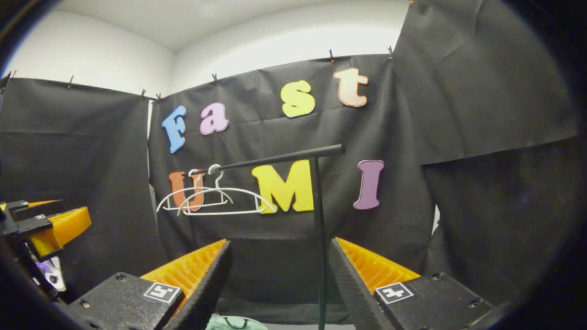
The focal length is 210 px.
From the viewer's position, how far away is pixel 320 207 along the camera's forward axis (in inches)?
14.42

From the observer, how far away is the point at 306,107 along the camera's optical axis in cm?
108.3

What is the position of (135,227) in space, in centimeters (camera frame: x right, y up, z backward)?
(-105.4, -48.2, -97.1)

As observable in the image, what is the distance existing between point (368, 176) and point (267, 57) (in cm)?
138.3

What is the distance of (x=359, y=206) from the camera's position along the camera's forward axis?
978mm

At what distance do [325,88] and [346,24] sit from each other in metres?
1.022

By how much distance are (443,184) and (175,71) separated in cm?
262.1

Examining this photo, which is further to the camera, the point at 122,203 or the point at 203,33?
the point at 203,33

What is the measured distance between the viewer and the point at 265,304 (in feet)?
3.395

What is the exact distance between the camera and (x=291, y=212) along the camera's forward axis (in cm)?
102.2

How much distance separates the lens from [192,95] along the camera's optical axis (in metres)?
1.220

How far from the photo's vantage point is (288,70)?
1121 mm

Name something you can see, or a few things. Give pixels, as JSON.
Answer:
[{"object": "black garment rail", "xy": [279, 157]}]

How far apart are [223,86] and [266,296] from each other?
5.255ft

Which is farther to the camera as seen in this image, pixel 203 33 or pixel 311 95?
pixel 203 33

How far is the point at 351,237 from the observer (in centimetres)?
98.2

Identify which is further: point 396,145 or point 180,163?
point 180,163

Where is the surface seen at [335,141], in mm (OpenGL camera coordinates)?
(222, 137, -1028)
